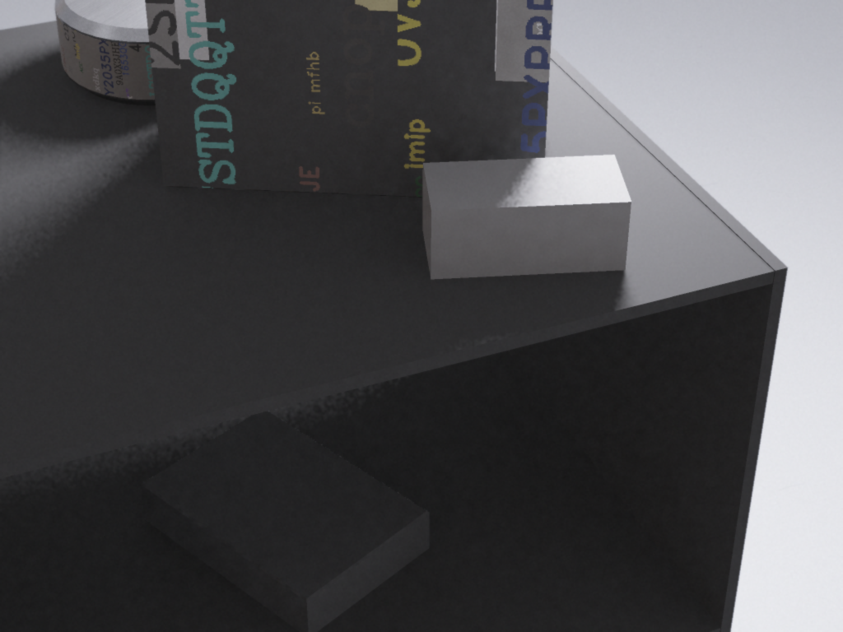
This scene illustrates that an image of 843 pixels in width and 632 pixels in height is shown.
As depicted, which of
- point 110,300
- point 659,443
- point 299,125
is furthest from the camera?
point 659,443

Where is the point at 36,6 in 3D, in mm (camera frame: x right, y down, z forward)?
(-468, -377, 2033)

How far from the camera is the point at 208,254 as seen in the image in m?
0.600

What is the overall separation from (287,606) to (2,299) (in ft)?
0.630

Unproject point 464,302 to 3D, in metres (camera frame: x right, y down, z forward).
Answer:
(0.015, -0.005, 0.576)

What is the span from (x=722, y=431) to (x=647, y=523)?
99 millimetres

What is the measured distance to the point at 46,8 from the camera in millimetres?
2028

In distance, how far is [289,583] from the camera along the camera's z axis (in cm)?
68.6

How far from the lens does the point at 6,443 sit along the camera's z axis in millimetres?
514

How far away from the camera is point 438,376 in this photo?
2.745ft

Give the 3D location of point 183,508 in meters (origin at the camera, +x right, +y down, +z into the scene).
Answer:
(-0.103, 0.083, 0.722)

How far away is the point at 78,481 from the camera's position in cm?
77.1

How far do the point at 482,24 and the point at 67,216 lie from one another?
0.170 meters

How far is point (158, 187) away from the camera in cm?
63.8

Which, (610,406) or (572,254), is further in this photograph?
(610,406)

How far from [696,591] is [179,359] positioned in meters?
0.274

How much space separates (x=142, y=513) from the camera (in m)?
0.754

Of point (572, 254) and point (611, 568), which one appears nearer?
point (572, 254)

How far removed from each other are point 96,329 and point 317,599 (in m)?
0.177

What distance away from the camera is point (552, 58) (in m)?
0.726

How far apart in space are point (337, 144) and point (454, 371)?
24.2cm

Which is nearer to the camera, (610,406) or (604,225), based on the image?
(604,225)

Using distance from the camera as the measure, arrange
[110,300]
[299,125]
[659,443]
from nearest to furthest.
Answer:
[110,300]
[299,125]
[659,443]
